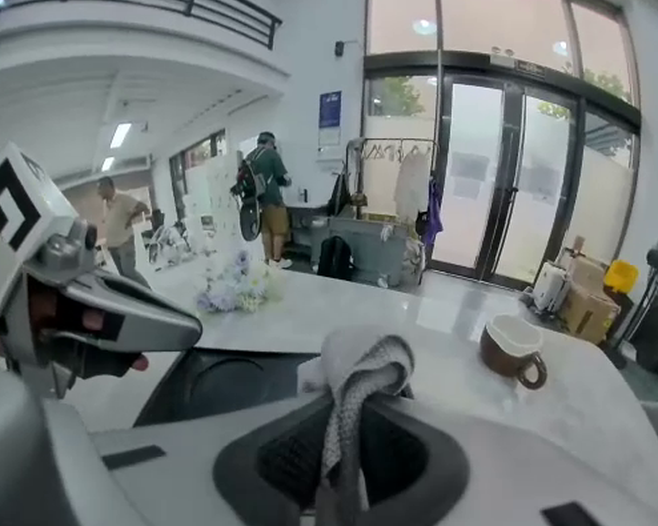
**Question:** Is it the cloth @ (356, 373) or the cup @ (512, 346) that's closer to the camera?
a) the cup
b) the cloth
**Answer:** b)

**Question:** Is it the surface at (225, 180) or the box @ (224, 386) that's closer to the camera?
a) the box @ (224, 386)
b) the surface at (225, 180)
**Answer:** a)

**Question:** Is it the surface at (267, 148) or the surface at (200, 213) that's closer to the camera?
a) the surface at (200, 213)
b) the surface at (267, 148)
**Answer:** b)

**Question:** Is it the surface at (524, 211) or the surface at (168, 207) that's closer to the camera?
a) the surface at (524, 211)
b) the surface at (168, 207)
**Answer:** a)

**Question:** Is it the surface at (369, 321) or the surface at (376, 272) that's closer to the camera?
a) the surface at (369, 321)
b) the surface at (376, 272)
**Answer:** a)

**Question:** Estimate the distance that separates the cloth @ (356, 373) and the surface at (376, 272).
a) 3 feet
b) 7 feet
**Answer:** b)

